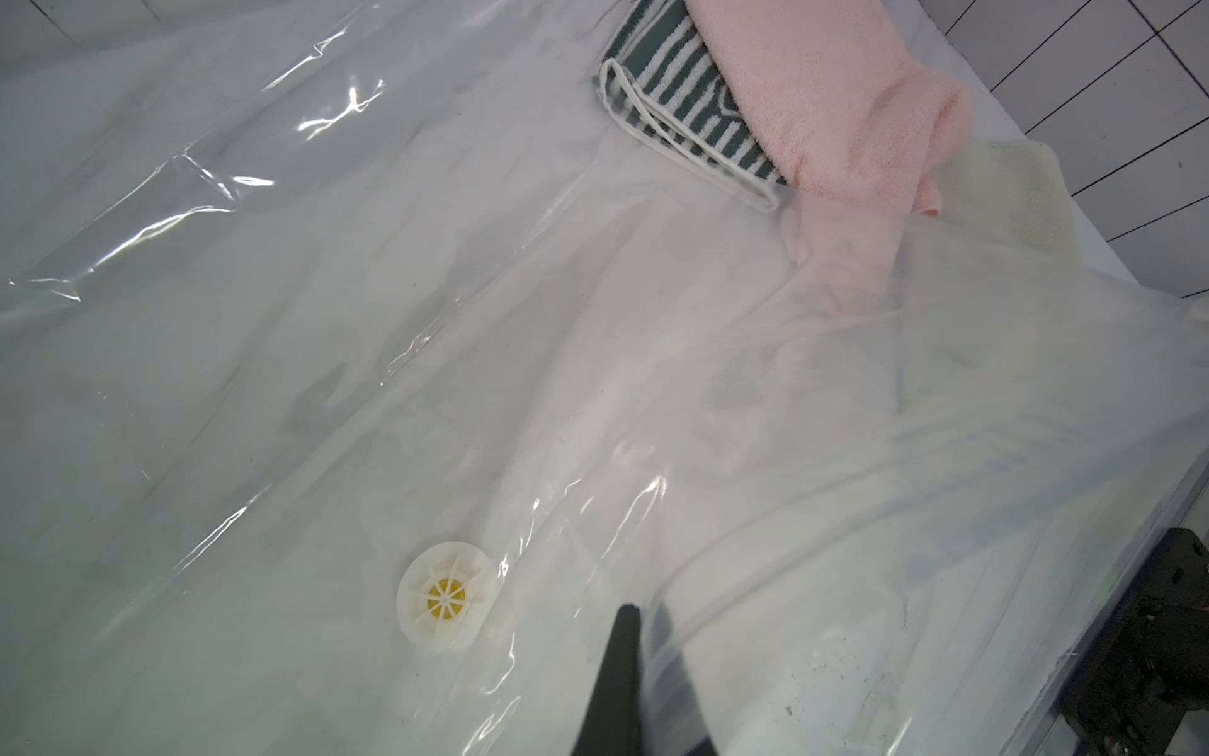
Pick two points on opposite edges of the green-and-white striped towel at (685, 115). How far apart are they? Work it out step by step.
Real size ≈ 8.0 cm
Opposite edges: (641, 140), (729, 91)
Size in the image = √((729 − 641)² + (140 − 91)²) = 101 px
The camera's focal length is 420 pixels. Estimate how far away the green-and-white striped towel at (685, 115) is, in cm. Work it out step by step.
Distance = focal length × real size / size in the image = 420 × 8.0 / 101 = 33.3 cm
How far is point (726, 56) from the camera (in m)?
0.326
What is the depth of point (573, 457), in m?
0.271
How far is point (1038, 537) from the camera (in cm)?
32.8
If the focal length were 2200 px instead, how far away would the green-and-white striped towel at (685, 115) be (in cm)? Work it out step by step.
Distance = focal length × real size / size in the image = 2200 × 8.0 / 101 = 174.3 cm
